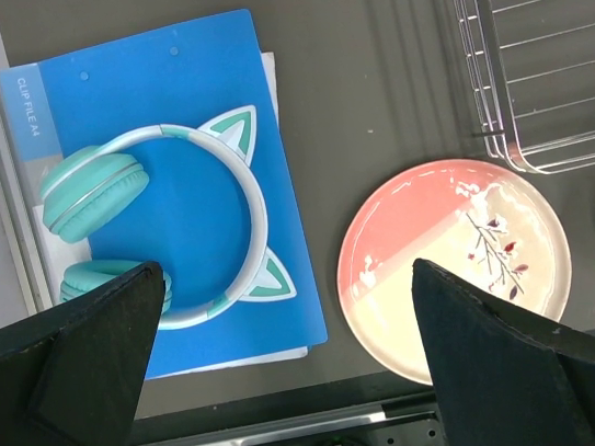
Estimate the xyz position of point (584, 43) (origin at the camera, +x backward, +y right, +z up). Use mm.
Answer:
(-382, 255, 159)

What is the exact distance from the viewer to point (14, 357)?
0.228ft

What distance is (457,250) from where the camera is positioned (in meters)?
0.395

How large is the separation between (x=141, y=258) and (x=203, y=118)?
14.2cm

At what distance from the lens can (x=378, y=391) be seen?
0.430 m

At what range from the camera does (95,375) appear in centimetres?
9.8

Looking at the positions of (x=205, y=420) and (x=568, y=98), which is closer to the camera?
(x=568, y=98)

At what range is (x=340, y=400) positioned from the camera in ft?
1.415

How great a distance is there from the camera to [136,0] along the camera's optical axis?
38.0 cm

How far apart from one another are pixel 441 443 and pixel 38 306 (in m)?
0.424

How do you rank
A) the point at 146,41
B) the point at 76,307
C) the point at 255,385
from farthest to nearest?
1. the point at 255,385
2. the point at 146,41
3. the point at 76,307

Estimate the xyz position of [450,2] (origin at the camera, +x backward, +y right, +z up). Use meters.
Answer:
(-0.379, 0.136, 0.196)

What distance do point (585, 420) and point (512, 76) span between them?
39.0cm

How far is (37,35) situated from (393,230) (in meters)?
0.376

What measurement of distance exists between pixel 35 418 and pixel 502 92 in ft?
1.028

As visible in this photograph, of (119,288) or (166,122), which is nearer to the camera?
(119,288)

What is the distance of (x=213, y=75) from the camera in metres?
0.379

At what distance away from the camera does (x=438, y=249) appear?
15.56 inches

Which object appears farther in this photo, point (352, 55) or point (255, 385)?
point (255, 385)

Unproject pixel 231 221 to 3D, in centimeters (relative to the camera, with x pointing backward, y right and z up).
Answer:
(-39.3, -6.1, 0.1)

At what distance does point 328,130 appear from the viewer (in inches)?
15.40

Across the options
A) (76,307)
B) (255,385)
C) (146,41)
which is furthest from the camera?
(255,385)

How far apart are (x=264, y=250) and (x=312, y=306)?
75mm
